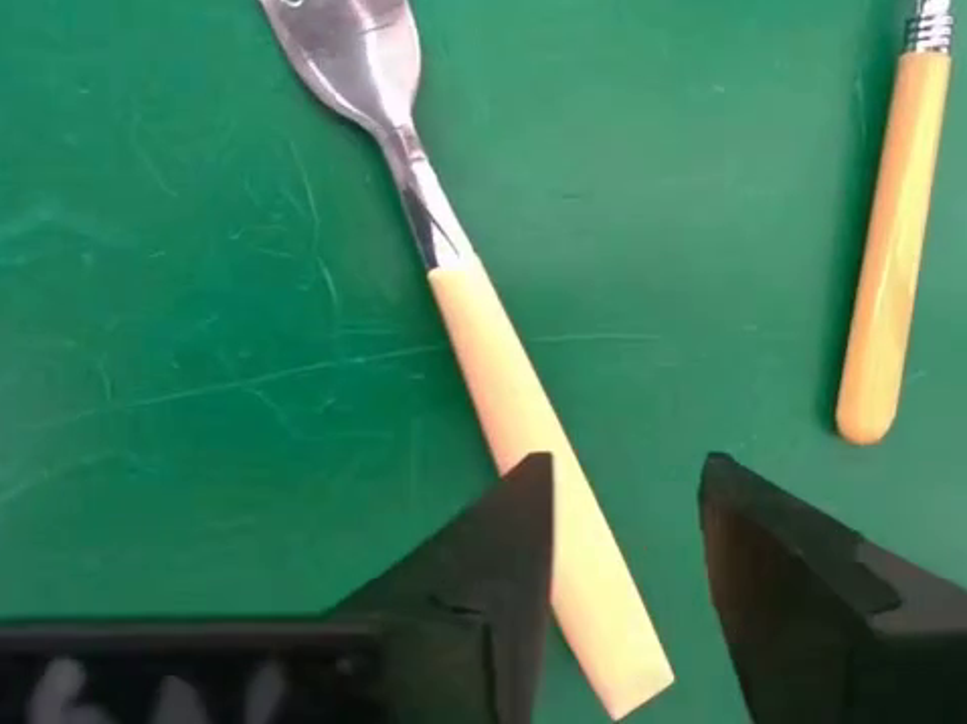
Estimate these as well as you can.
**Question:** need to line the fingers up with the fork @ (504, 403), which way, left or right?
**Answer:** left

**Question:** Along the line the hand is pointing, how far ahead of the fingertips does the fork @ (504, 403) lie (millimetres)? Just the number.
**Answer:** 9

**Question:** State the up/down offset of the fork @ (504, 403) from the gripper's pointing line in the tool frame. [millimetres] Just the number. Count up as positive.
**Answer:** 10

